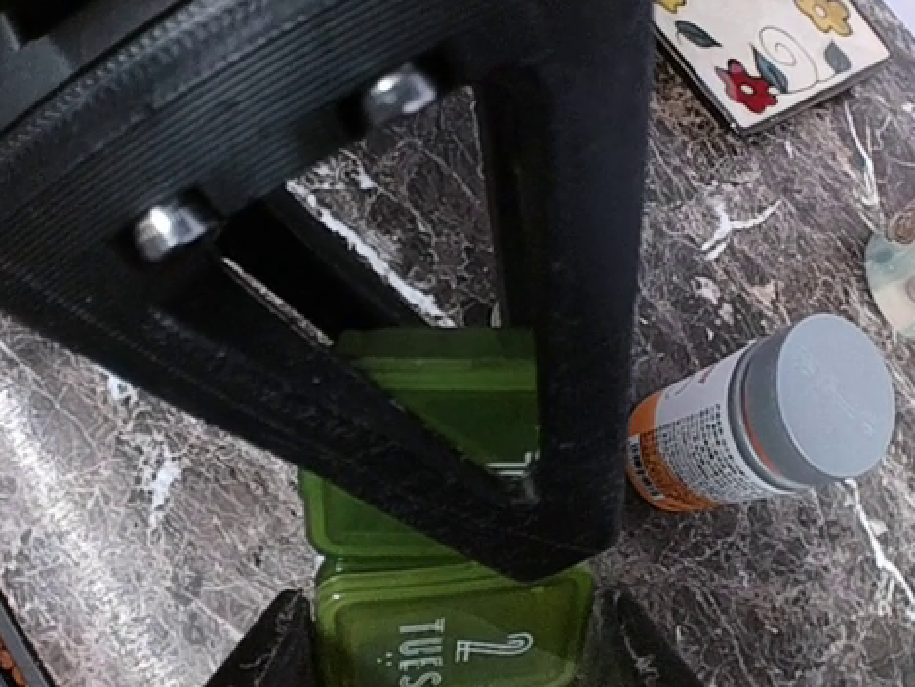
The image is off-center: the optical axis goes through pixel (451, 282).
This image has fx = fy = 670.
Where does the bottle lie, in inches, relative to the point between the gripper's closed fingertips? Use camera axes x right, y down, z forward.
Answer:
3.5, -0.5, 3.3
